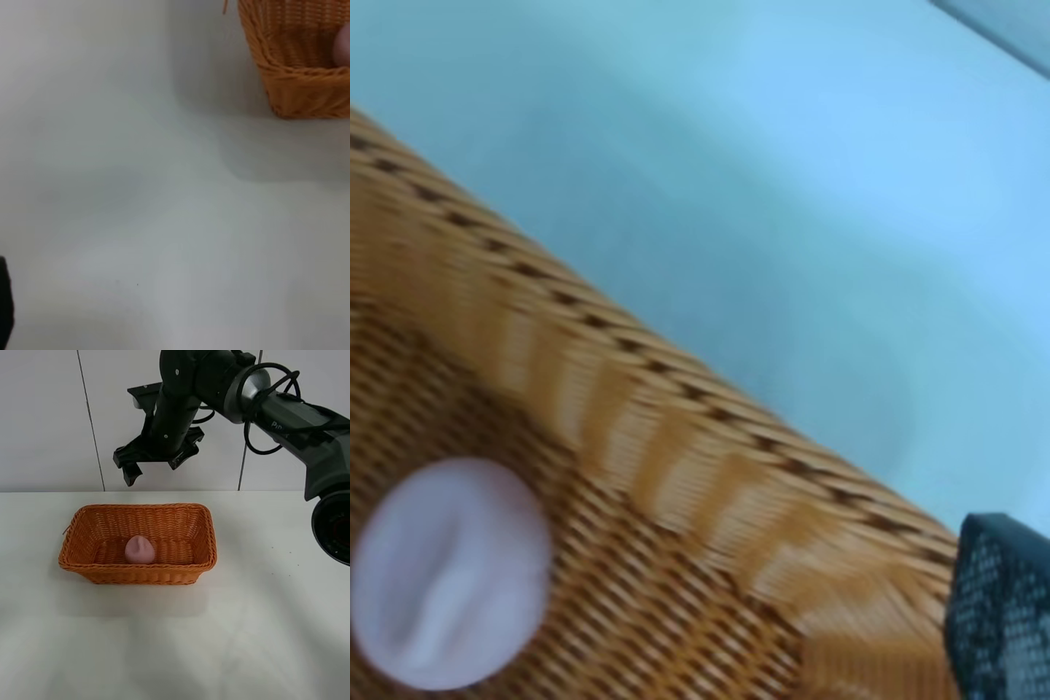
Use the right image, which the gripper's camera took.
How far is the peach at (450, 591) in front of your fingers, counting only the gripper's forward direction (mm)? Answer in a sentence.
The remaining forward travel before the fingers are even with the peach at (450, 591) is 126 mm.
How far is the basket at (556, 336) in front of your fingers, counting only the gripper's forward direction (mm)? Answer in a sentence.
The remaining forward travel before the fingers are even with the basket at (556, 336) is 131 mm.
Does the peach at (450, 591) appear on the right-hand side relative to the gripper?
No
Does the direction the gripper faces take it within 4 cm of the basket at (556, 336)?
Yes
